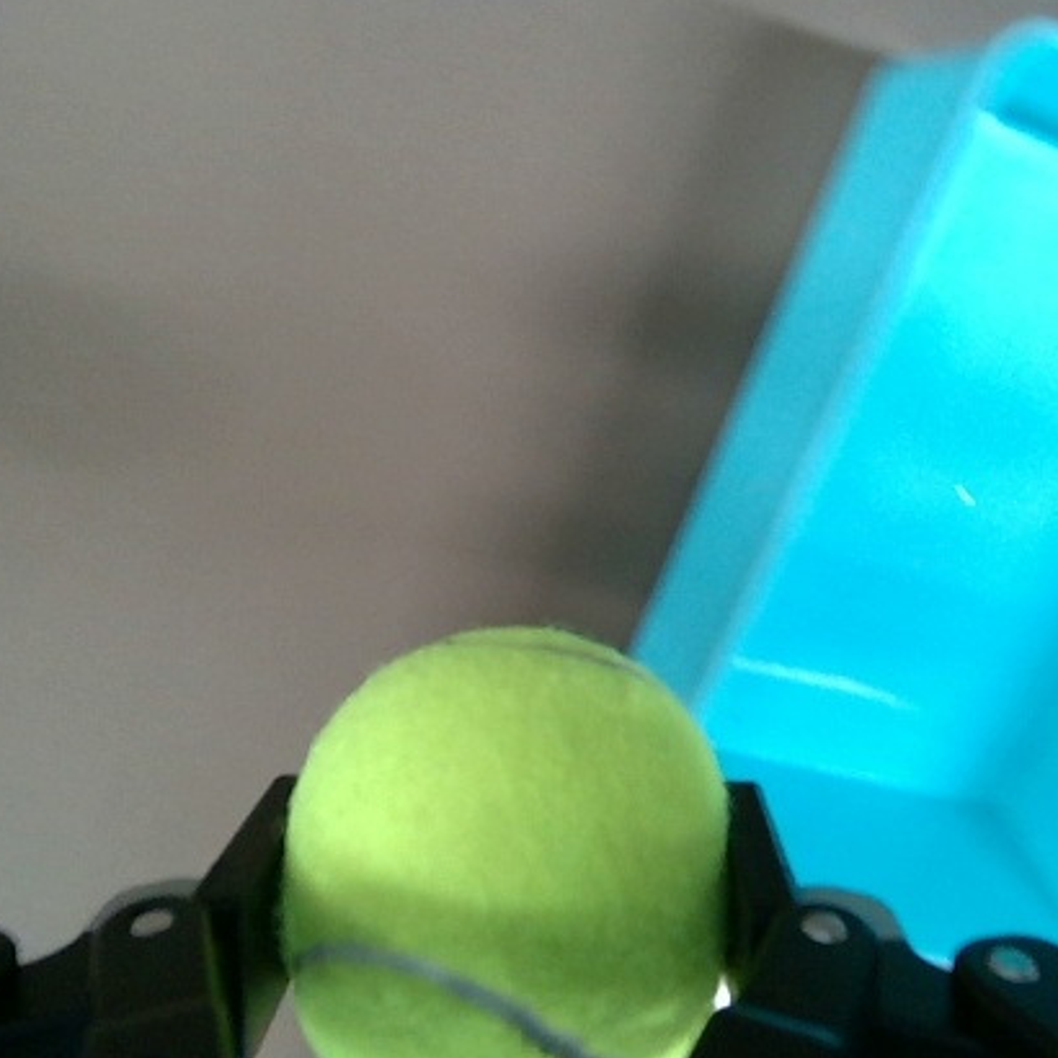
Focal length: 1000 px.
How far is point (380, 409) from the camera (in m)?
0.384
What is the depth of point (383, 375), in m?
0.379
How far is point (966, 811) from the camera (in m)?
0.495
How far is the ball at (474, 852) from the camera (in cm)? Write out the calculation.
True size ≈ 5.8 cm
Edges: (285, 852), (723, 852)
Size in pixels = 723 − 285 = 438 px
Distance from the camera = focal length × true size ÷ size in pixels = 1000 × 5.8 ÷ 438 = 13.2 cm
